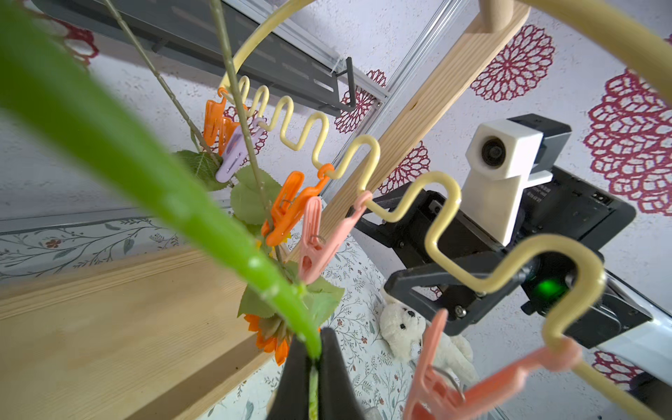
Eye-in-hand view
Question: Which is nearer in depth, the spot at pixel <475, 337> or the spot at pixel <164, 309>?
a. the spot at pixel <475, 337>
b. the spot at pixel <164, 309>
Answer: b

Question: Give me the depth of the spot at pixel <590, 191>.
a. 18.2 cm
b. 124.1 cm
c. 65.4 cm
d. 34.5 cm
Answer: a

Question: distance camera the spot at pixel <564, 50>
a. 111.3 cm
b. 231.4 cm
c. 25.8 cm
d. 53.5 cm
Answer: d

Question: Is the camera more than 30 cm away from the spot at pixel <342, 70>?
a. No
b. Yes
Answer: b

